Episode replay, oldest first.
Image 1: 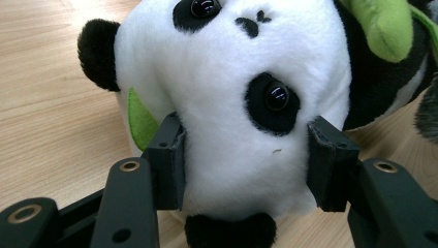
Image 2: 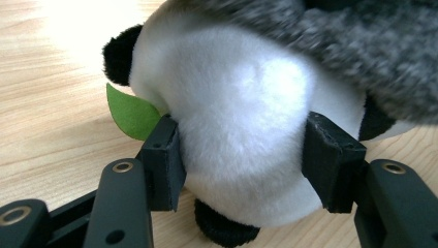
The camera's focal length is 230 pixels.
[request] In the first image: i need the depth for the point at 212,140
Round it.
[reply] 4 in.
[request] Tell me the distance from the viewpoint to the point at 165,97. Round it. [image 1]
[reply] 4 in.
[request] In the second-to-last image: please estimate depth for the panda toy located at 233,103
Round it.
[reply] 3 in.
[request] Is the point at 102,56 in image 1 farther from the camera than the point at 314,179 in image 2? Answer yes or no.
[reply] Yes.
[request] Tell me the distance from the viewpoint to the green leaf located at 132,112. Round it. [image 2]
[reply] 4 in.
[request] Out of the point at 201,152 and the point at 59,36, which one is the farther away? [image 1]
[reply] The point at 59,36.
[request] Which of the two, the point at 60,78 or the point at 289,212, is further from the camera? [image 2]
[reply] The point at 60,78.
